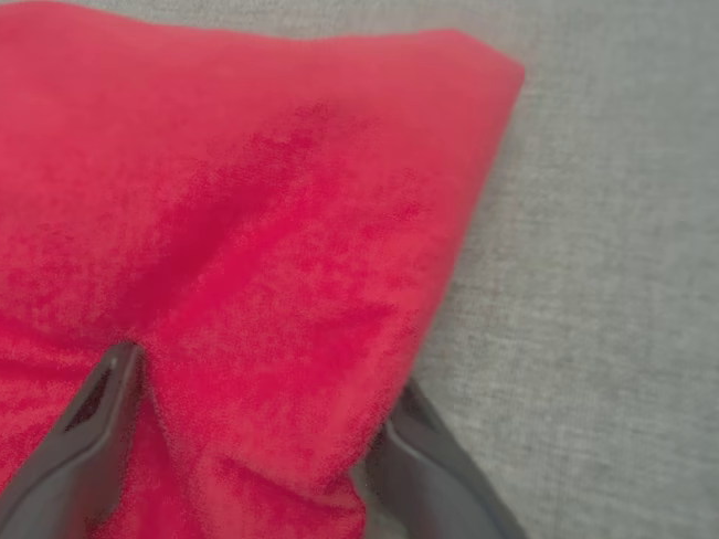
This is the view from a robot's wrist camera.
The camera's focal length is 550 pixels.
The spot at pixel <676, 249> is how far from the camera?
10.5 cm

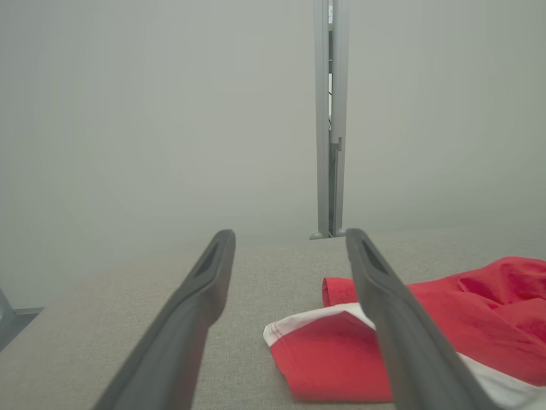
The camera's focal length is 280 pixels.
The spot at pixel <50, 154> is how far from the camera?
71.3 cm

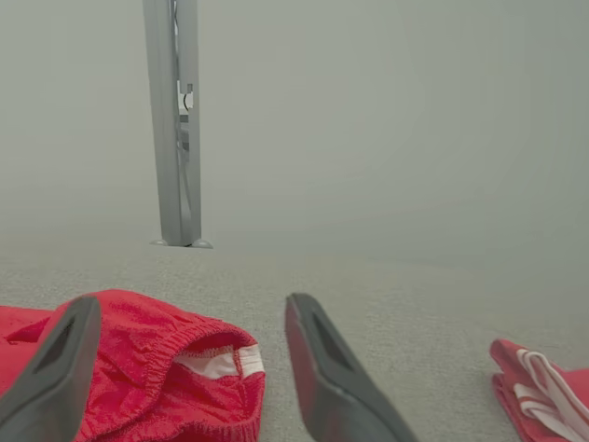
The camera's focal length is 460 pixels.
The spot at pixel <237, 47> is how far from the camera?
68.8 cm

